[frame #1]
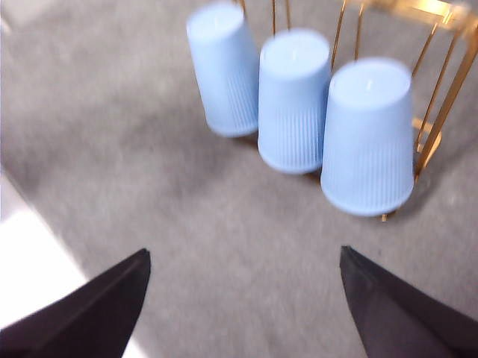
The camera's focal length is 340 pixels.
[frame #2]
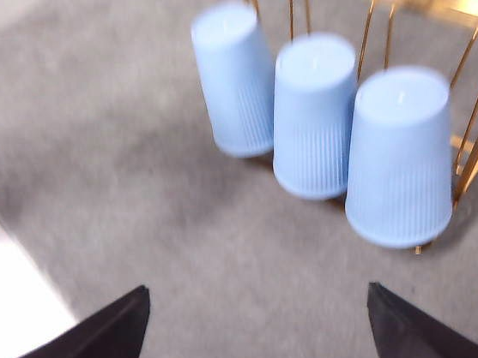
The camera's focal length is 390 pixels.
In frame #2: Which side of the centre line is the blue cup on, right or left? right
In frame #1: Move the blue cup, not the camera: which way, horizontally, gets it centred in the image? left
